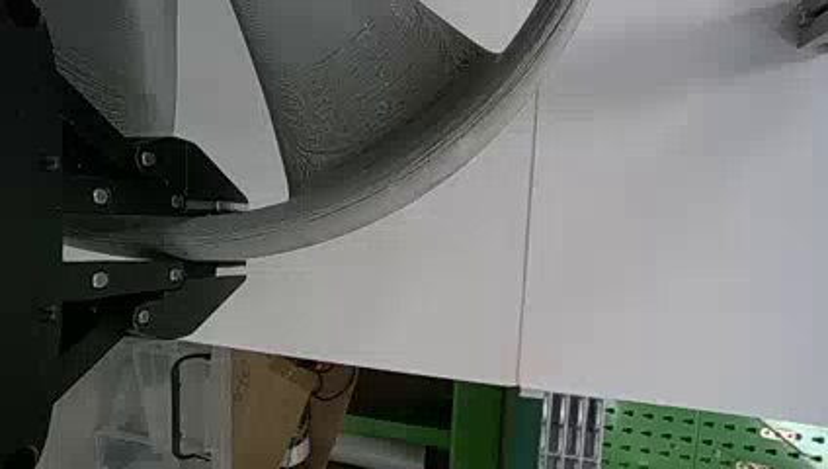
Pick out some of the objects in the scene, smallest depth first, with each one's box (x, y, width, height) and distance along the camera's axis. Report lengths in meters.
1. cardboard box: [232, 352, 125, 117], 0.764 m
2. clear plastic storage box: [39, 338, 193, 131], 0.802 m
3. gray metal object: [539, 395, 64, 74], 1.023 m
4. green perforated metal panel: [601, 403, 227, 66], 1.089 m

